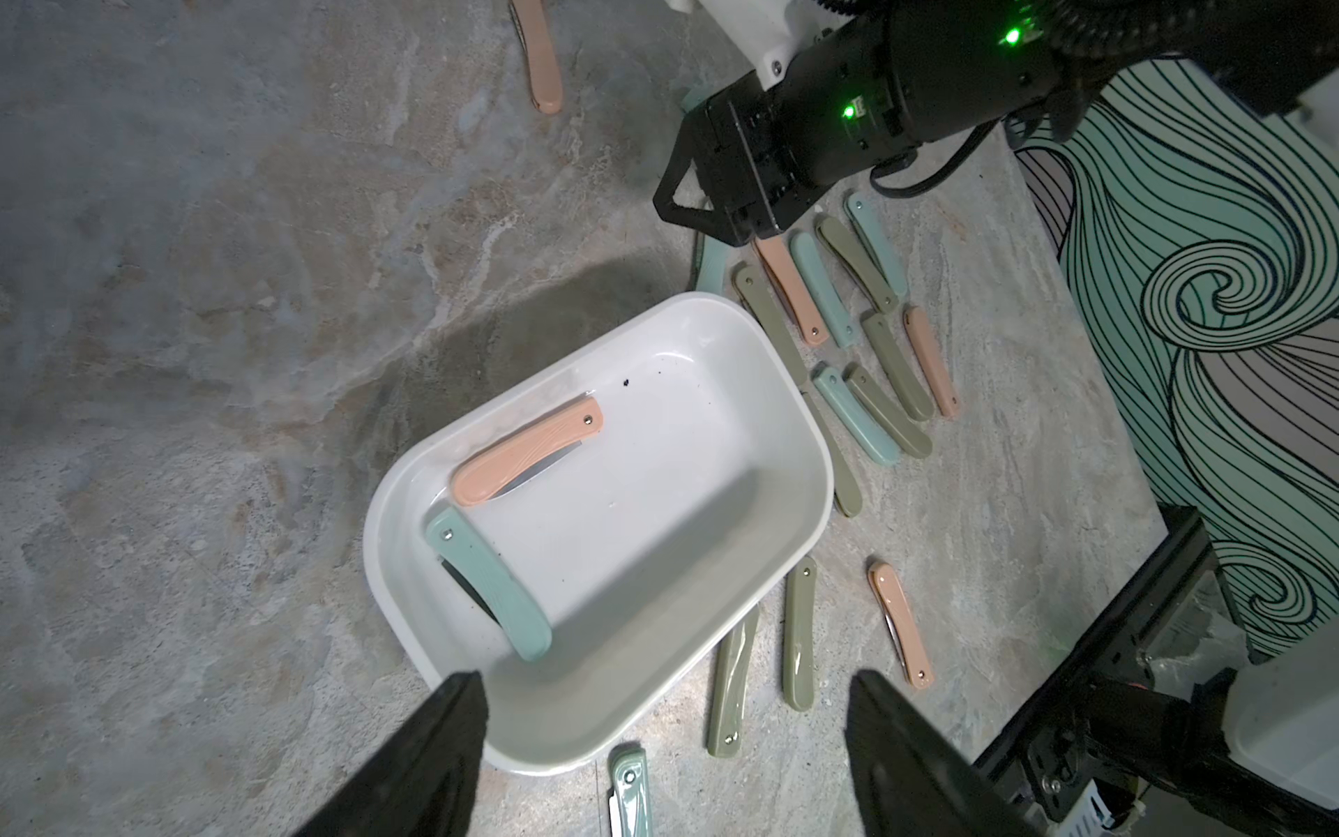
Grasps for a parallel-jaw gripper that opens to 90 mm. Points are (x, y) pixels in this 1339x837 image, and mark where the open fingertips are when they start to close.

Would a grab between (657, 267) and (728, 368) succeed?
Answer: No

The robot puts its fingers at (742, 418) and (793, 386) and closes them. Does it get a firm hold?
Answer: Yes

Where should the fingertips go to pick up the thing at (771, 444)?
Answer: [[544, 356], [612, 472]]

